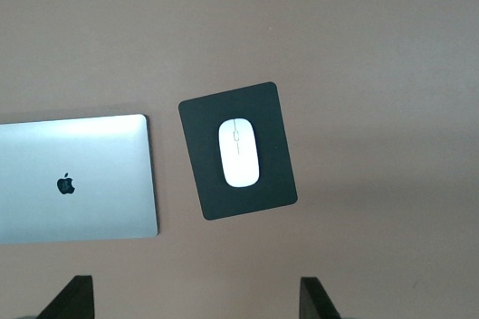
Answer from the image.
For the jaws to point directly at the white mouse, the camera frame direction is up.
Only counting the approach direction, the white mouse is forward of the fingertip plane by 15.9 in.
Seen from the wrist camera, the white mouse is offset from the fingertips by 1.6 in to the right.
